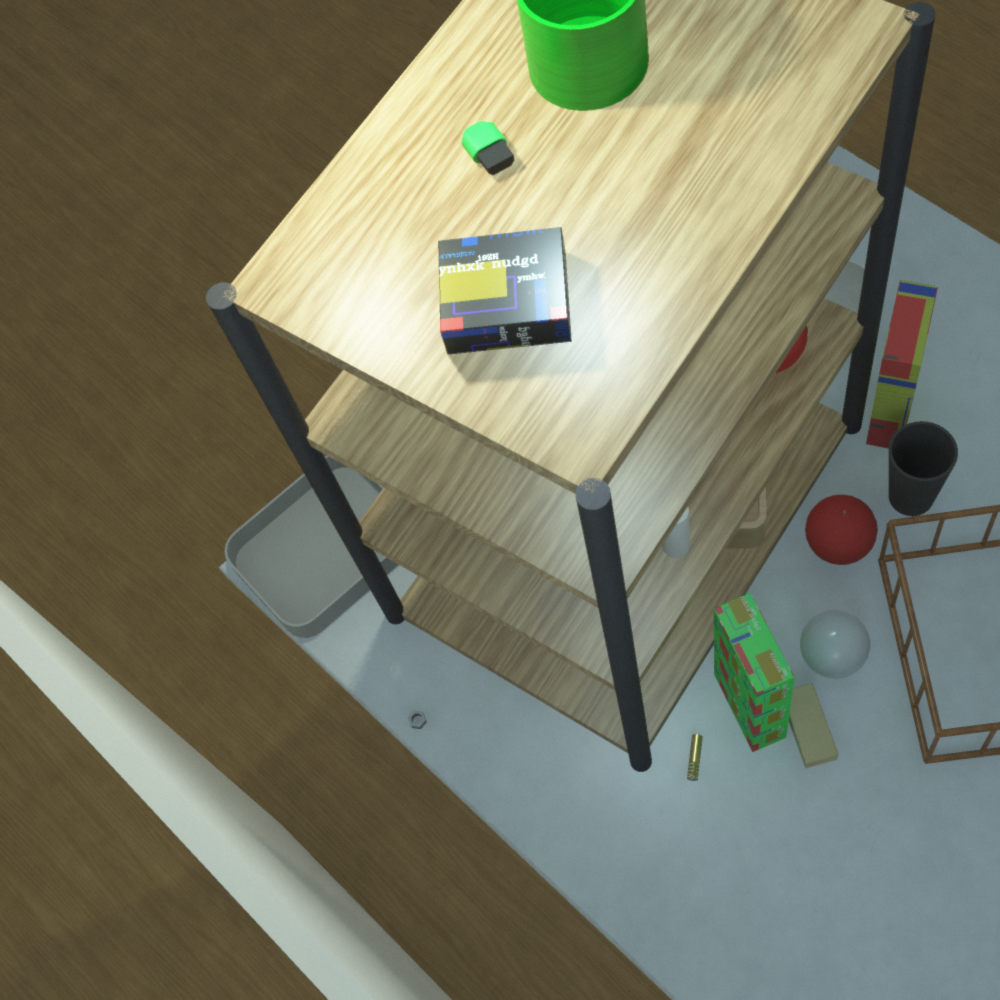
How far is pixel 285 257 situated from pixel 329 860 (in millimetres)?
1356

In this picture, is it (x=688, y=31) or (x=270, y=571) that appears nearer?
(x=688, y=31)

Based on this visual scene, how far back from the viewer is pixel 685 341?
3.069 ft

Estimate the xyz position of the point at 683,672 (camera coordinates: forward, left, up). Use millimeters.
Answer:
(1454, -181, -170)

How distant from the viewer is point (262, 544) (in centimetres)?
159.2

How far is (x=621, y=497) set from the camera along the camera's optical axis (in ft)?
3.645

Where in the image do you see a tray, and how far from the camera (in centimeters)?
[303,554], 158.0 centimeters

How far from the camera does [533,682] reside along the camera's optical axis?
1.470m

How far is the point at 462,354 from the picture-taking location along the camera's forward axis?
37.54 inches

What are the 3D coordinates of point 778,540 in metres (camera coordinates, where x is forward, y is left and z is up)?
(1.513, -0.286, -0.042)

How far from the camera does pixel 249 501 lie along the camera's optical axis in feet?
8.018

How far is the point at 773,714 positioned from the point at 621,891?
22.4cm

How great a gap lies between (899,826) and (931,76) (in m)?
1.690

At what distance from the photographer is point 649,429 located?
3.716 ft

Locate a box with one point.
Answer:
(752, 672)

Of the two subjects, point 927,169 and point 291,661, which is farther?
point 927,169

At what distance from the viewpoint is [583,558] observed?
1.094m

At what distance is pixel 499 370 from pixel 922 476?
719 millimetres

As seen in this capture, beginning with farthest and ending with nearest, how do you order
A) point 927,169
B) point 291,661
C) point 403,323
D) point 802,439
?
1. point 927,169
2. point 291,661
3. point 802,439
4. point 403,323
